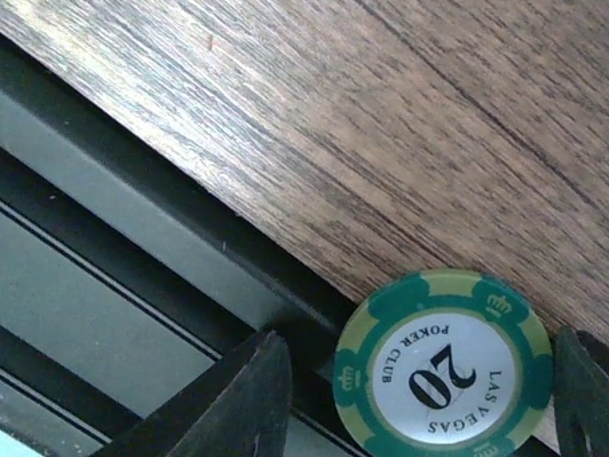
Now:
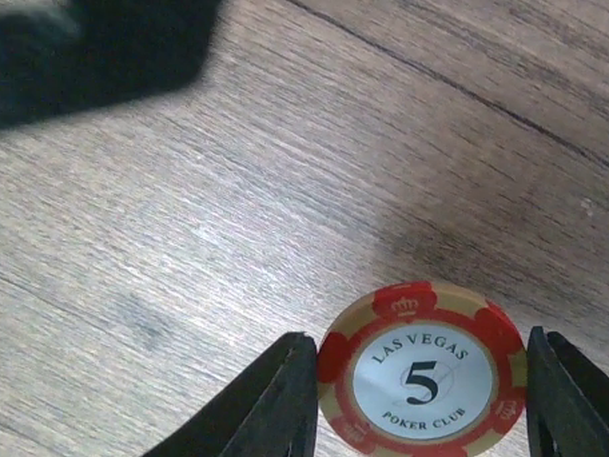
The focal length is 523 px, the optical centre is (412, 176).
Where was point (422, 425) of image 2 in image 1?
moved
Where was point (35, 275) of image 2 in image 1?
out of view
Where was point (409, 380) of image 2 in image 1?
moved
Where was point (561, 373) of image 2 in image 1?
on the gripper
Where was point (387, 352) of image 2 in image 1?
moved
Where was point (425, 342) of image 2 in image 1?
moved
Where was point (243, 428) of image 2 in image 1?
on the gripper
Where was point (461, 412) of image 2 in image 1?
moved
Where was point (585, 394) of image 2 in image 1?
on the gripper
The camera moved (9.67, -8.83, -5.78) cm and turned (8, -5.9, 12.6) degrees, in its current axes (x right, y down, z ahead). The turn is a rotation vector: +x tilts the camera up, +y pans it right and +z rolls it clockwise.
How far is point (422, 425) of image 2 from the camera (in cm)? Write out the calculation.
Same point in image 1: it moved, so can't triangulate
Depth by eye: about 9.4 cm
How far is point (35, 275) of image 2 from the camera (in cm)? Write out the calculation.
Same point in image 1: out of view, so can't triangulate
Depth by eye: about 13.5 cm
